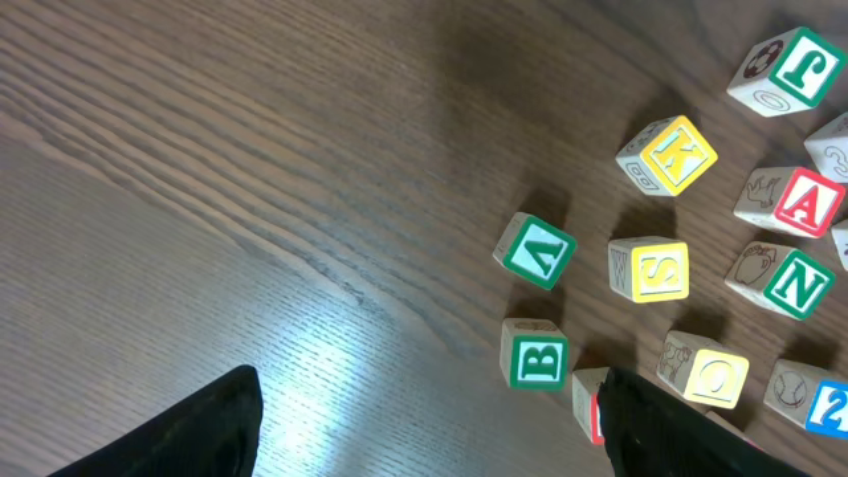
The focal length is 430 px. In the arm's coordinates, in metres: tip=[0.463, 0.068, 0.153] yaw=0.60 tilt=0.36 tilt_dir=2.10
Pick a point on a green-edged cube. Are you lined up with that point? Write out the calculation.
Green-edged cube: at (534, 251)
Spot straight below the gripper: (417, 271)
Offset right in the picture: about 0.060 m
Offset up in the picture: about 0.016 m
Picture right, in the arm's axes = (cos(yaw), sin(yaw)) = (cos(0.60), sin(0.60)) = (0.825, 0.565)
Picture up, in the arm's axes = (-sin(yaw), cos(yaw)) = (-0.565, 0.825)
Move = offset right * picture right + offset up * picture up = 0.060 * (0.825, 0.565) + 0.016 * (-0.565, 0.825) = (0.040, 0.047) m
Goal = tip + move = (0.463, 0.068) + (0.040, 0.047) = (0.503, 0.115) m
Length of the move = sqrt(0.040^2 + 0.047^2) = 0.062 m
Lined up (within 0.02 m)? 0.062 >= 0.02, so no
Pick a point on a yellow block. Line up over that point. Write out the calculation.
Yellow block: at (679, 154)
Spot straight below the gripper: (417, 271)
Offset right in the picture: about 0.131 m
Offset up in the picture: about 0.066 m
Picture right, in the arm's axes = (cos(yaw), sin(yaw)) = (cos(0.60), sin(0.60)) = (0.825, 0.565)
Picture up, in the arm's axes = (-sin(yaw), cos(yaw)) = (-0.565, 0.825)
Move = offset right * picture right + offset up * picture up = 0.131 * (0.825, 0.565) + 0.066 * (-0.565, 0.825) = (0.071, 0.128) m
Goal = tip + move = (0.463, 0.068) + (0.071, 0.128) = (0.534, 0.196) m
Length of the move = sqrt(0.071^2 + 0.128^2) = 0.146 m
Lined up already (within 0.02 m)? 0.146 >= 0.02, so no
